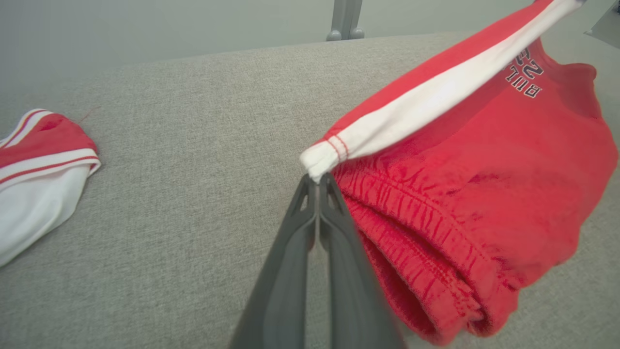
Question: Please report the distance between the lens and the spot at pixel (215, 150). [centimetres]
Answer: Around 17.6 cm

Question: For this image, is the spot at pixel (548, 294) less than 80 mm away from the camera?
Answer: No

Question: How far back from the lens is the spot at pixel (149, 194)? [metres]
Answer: Around 0.153 m

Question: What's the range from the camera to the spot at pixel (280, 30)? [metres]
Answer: Around 0.550 m

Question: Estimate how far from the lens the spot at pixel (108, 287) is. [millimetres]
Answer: Around 121 mm

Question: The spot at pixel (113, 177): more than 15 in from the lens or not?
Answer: No

